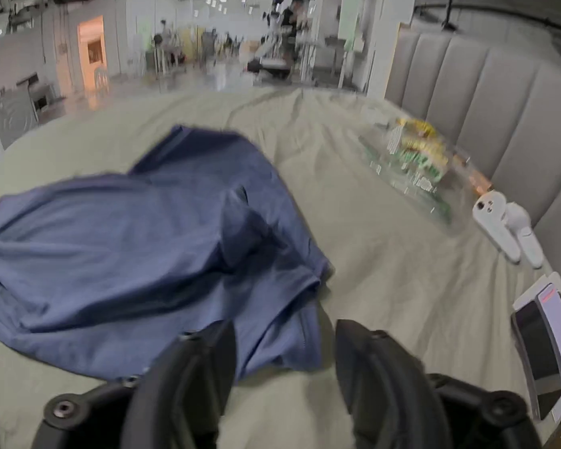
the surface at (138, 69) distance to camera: 443 cm
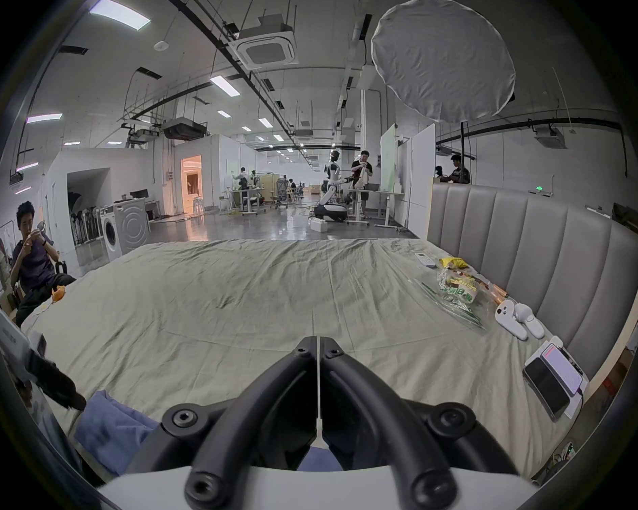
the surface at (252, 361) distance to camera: 30 cm
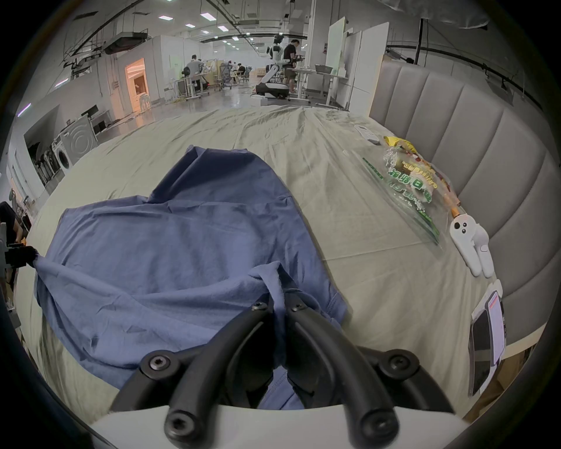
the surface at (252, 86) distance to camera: 419 cm
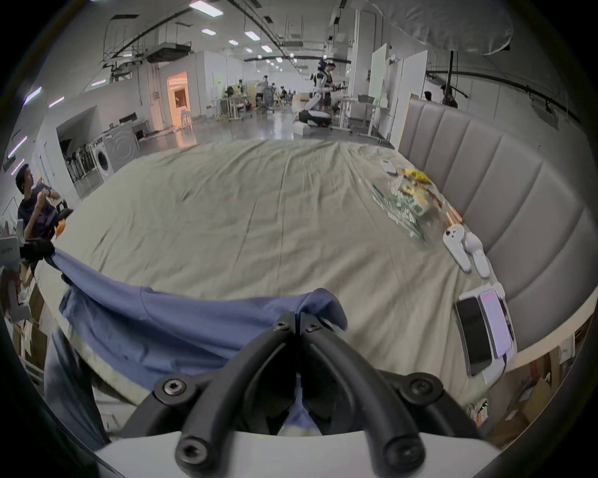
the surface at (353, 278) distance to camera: 30 cm
